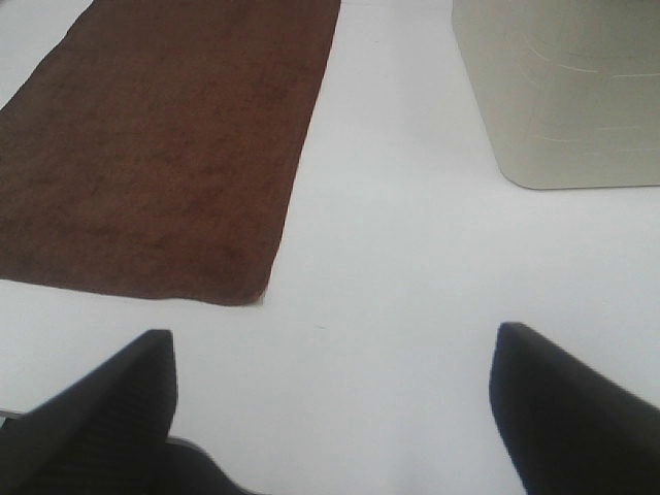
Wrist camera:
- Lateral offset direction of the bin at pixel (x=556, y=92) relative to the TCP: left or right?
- Right.
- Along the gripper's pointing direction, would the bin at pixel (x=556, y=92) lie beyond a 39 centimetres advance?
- Nope.
